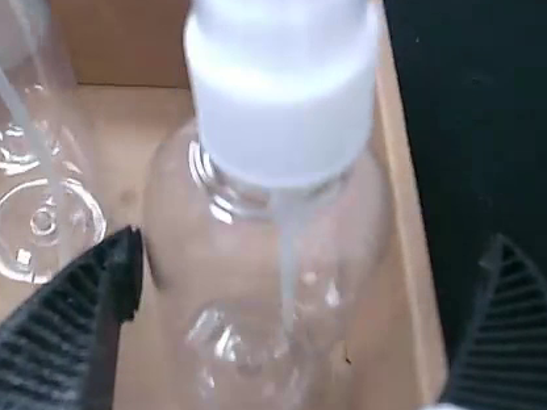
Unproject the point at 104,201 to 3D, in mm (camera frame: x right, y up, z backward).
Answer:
(-55, 1, -192)

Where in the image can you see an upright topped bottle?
(259, 292)

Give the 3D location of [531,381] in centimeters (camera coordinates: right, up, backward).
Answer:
(3.5, -2.4, -8.9)

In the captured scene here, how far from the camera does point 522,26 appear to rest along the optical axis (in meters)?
0.25

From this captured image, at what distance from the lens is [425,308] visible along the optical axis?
12.9cm

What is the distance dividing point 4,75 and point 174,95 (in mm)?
109

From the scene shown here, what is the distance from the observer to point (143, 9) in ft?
0.62

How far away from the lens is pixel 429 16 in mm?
254

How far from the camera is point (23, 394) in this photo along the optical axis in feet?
0.27

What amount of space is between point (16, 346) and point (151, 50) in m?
0.14

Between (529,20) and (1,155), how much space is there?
0.22 metres

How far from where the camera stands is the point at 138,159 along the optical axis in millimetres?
205

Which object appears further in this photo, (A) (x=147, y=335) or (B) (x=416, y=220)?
(A) (x=147, y=335)

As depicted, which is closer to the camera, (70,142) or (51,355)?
(51,355)

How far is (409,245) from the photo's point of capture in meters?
0.14

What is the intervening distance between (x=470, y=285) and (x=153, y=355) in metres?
0.10

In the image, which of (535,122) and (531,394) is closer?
(531,394)

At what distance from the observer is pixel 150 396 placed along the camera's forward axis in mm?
165
